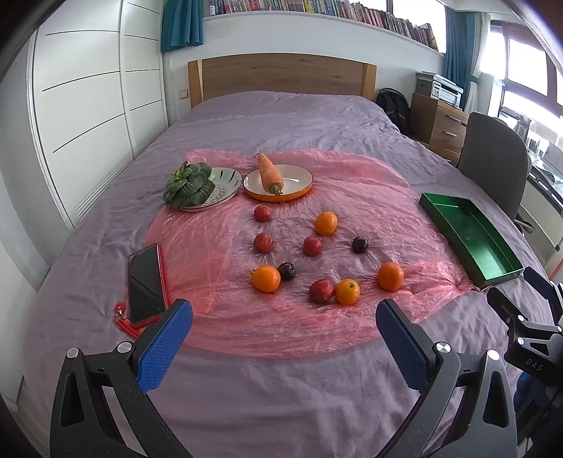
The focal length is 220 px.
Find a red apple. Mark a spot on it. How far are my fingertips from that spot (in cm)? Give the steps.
Where the fingertips would meet: pixel (281, 294), depth ≈ 13.1 cm
Red apple: pixel (321, 290), depth ≈ 28.7 cm
Forward = object depth - fingertip depth = 28.7 - 13.1 = 15.6 cm
Right of the fingertips ≈ 5.4 cm
Down from the fingertips ≈ 3.7 cm
Straight-line distance = sqrt(forward^2 + right^2 + down^2) = sqrt(15.6^2 + 5.4^2 + 3.7^2) = 16.9 cm
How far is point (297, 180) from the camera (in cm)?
53.2
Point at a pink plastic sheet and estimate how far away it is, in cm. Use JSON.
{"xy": [210, 258], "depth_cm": 33.9}
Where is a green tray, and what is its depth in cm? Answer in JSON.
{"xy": [466, 228], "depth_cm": 42.2}
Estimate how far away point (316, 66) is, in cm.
130.6
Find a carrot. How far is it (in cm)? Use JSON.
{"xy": [272, 181], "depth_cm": 46.5}
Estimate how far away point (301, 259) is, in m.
0.35
